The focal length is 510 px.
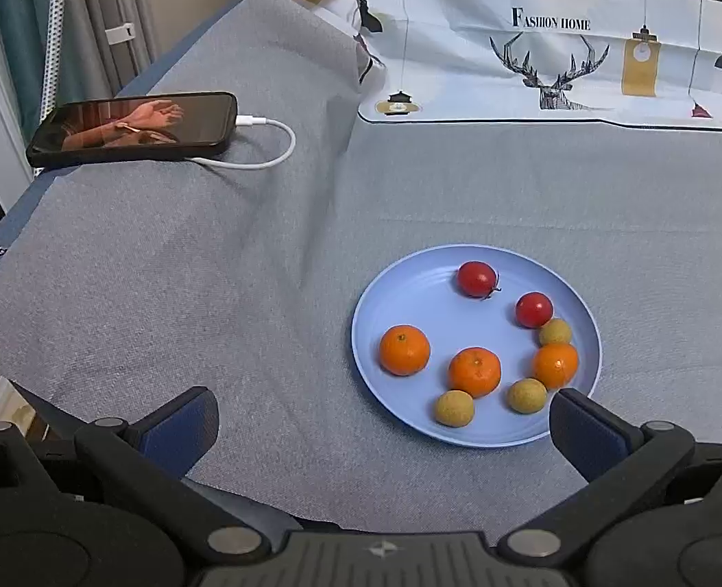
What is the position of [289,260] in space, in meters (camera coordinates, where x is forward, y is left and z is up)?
(0.411, 0.058, 0.027)

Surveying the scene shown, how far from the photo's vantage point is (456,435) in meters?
0.354

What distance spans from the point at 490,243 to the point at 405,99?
32.3 centimetres

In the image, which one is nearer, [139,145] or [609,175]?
[139,145]

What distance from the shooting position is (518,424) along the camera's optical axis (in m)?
0.357

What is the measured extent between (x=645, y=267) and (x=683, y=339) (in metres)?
0.095

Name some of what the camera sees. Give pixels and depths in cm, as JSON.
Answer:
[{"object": "round pale-blue plastic plate", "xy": [395, 312], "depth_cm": 42.9}]

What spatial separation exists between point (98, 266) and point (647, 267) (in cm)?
49.1

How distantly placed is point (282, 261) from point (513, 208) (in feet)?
0.899

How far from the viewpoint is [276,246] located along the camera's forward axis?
15.73 inches

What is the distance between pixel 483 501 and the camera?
32.5 cm

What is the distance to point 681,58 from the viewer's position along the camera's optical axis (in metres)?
0.636

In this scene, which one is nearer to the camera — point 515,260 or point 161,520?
point 161,520

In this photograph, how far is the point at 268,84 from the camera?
17.61 inches

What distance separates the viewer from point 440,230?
51.5cm

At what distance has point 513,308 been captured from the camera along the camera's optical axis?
431mm

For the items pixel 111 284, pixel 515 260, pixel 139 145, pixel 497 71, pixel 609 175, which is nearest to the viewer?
pixel 111 284

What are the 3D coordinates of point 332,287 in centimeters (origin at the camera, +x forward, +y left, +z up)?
(44.2, 2.4, 0.5)
